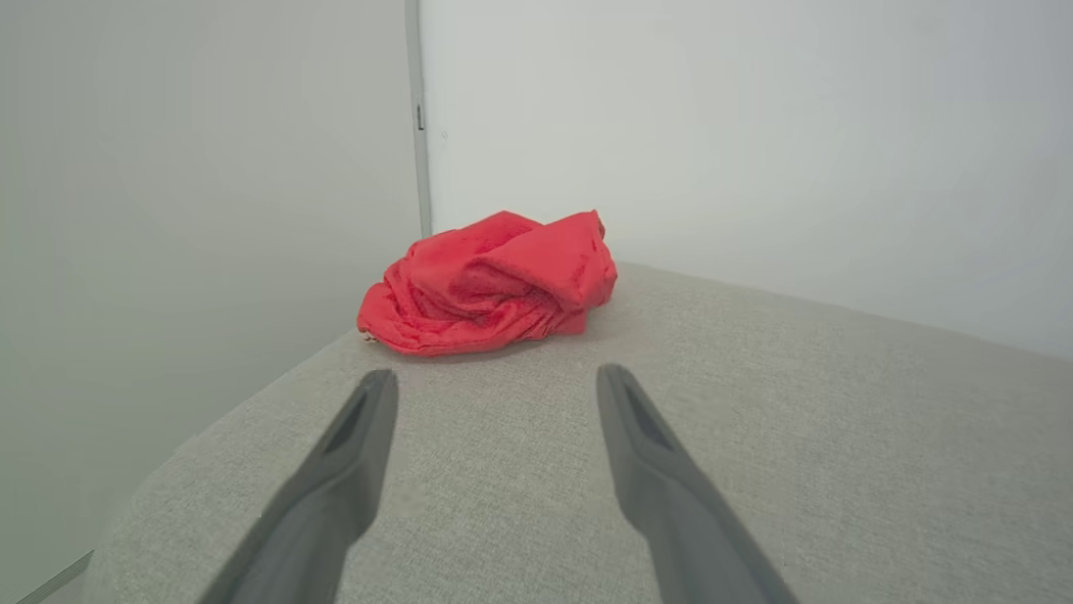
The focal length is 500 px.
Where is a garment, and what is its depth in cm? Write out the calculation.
Pixel: (492, 282)
Endpoints: (362, 306), (612, 259)
Apparent size = √((612 - 362)² + (306 - 259)²) = 254 px
Physical size ≈ 19.6 cm
Distance from the camera = focal length · physical size / apparent size = 500 · 19.6 / 254 = 38.6 cm
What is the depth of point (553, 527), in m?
0.247
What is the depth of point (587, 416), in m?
0.313
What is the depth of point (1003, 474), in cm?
26.7
